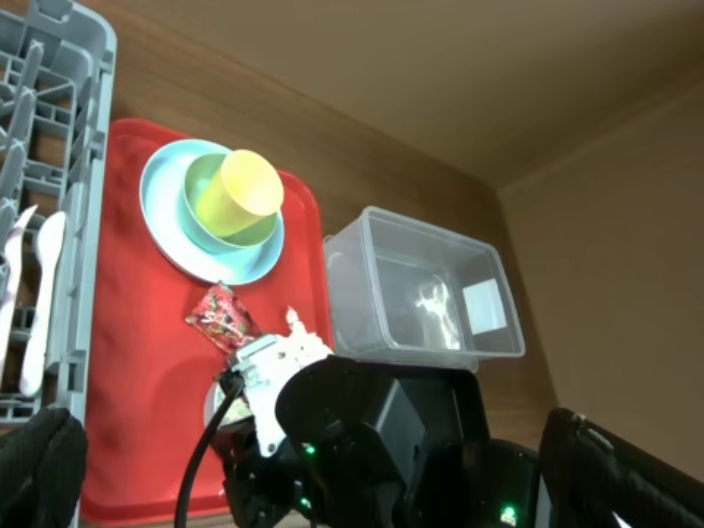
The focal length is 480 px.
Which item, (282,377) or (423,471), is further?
(282,377)

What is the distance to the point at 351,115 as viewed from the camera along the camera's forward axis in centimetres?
83.5

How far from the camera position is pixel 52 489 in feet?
0.264

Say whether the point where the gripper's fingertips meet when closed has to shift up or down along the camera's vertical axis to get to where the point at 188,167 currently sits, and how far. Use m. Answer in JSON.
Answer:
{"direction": "up", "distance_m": 0.136}

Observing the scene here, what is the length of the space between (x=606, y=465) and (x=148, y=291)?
456 mm

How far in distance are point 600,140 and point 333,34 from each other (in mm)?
600

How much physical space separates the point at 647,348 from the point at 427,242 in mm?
460

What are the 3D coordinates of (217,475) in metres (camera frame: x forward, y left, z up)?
(0.442, 0.128, -0.202)

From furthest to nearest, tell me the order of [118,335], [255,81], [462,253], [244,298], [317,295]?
[462,253] → [255,81] → [317,295] → [244,298] → [118,335]

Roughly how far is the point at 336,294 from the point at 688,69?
738 mm

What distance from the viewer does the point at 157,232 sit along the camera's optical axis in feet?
1.578

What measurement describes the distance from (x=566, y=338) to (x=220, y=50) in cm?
81.3

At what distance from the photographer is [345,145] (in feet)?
2.600

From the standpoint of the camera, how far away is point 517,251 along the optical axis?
42.46 inches

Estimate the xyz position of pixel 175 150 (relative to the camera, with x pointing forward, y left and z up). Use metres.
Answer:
(0.522, 0.200, 0.128)

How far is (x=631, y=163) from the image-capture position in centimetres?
92.7

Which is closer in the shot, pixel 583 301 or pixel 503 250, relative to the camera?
pixel 583 301

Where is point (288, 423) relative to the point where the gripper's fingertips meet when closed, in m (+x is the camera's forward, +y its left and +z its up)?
(0.162, 0.026, -0.053)

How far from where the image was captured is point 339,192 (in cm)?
73.6

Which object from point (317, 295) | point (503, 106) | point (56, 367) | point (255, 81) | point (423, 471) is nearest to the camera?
point (423, 471)

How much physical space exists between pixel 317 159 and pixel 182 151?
245 mm

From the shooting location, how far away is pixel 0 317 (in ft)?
1.097

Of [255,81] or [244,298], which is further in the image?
[255,81]

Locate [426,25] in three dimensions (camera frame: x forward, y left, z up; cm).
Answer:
(68.6, -10.4, 33.9)

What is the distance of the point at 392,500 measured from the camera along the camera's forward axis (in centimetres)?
25.1

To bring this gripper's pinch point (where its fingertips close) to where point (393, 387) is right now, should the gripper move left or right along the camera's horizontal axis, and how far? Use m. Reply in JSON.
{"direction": "right", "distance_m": 0.030}

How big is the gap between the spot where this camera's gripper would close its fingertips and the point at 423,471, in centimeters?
19.6
